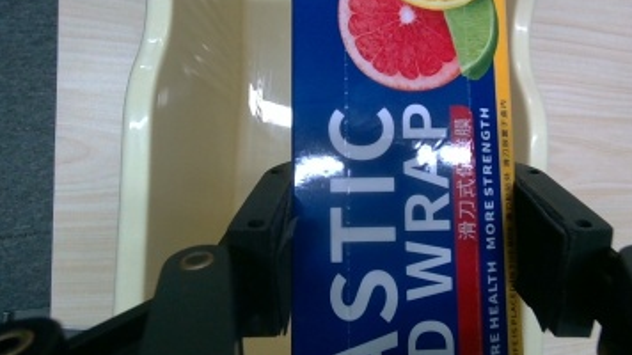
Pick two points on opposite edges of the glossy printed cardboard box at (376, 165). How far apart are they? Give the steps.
Physical size ≈ 5.1 cm
Endpoints: (293, 165), (513, 165)
Size in pixels = 513 − 293 = 220 px
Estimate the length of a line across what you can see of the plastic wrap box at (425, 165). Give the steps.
Physical size ≈ 5.1 cm
Endpoints: (293, 165), (513, 165)
Size in pixels = 513 − 293 = 220 px
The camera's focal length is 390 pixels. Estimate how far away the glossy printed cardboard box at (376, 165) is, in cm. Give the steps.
Distance from the camera = focal length × physical size / size in pixels = 390 × 5.1 / 220 = 9.0 cm
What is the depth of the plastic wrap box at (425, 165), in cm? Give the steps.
Distance from the camera = focal length × physical size / size in pixels = 390 × 5.1 / 220 = 9.0 cm
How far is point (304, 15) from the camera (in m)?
0.091
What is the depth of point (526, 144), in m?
0.165
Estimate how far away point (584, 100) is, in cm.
34.3
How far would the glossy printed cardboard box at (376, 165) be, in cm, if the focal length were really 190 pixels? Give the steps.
Distance from the camera = focal length × physical size / size in pixels = 190 × 5.1 / 220 = 4.4 cm
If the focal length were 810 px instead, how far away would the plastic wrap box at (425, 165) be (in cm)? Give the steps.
Distance from the camera = focal length × physical size / size in pixels = 810 × 5.1 / 220 = 18.8 cm
